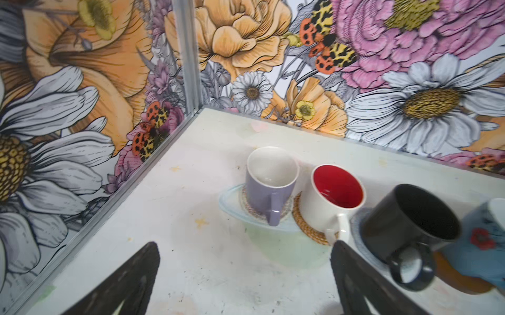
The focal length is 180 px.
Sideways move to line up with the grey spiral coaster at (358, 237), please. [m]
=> right: 0.201 metres
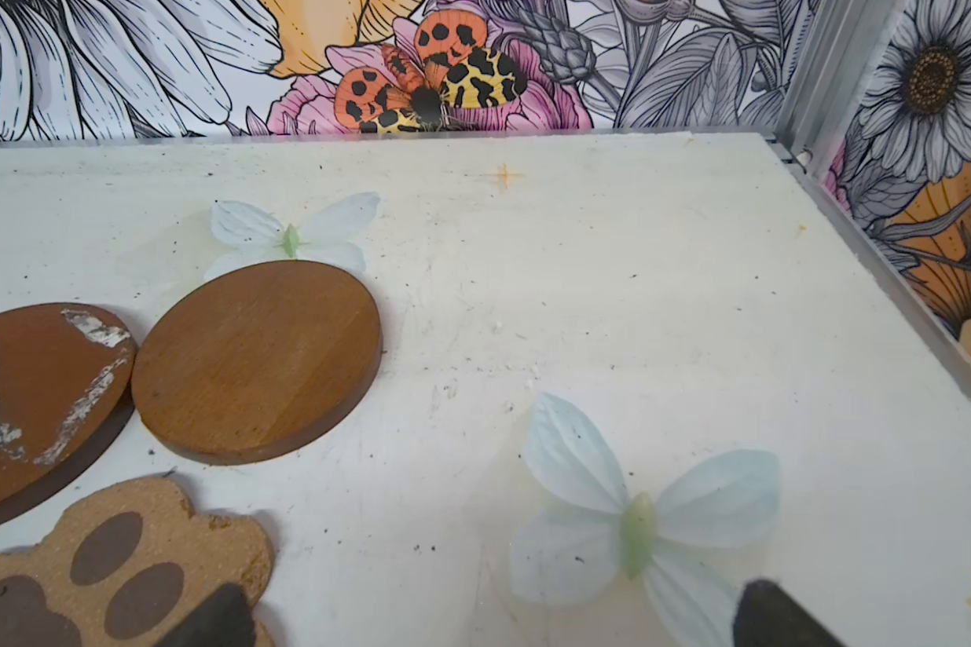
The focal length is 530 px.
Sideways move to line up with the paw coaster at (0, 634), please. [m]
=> left: 0.160 metres
